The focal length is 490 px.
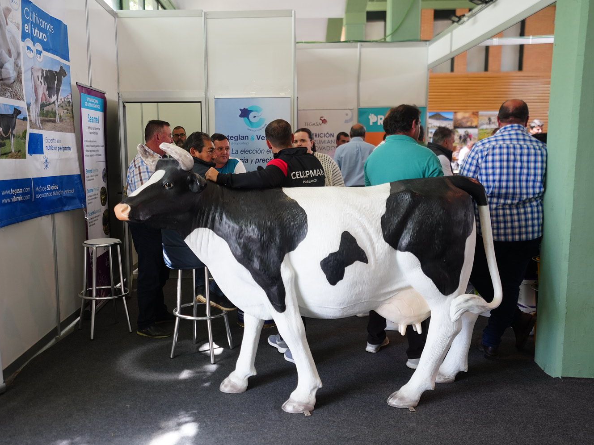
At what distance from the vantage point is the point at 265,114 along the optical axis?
5.42m

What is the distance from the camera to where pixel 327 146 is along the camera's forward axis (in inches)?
326

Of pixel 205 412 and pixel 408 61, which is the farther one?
pixel 408 61

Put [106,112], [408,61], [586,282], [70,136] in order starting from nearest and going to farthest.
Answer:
1. [586,282]
2. [70,136]
3. [106,112]
4. [408,61]

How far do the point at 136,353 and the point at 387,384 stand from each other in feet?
5.71

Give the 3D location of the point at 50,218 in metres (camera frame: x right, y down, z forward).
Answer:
(-1.88, -0.03, 3.67)

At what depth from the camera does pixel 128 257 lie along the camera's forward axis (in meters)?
5.11

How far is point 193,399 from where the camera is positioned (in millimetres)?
2770

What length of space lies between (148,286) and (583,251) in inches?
117

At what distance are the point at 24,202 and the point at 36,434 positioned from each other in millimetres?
1513

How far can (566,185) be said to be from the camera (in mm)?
2879

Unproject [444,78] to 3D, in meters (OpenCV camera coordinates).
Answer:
(3.62, -3.54, 12.07)

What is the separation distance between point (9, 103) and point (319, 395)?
8.63 feet

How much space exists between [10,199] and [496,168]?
9.98ft

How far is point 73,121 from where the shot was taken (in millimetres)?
4000

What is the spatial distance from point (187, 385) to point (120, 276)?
130 cm

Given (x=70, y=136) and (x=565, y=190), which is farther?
(x=70, y=136)

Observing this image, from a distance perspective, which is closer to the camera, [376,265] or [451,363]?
[376,265]

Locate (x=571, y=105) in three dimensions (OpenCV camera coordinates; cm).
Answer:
(156, -67, 282)

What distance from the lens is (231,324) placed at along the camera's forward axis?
4132 millimetres

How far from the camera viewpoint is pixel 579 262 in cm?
291

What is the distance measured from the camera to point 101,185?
4652mm

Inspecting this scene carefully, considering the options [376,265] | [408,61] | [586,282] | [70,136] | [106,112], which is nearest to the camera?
[376,265]
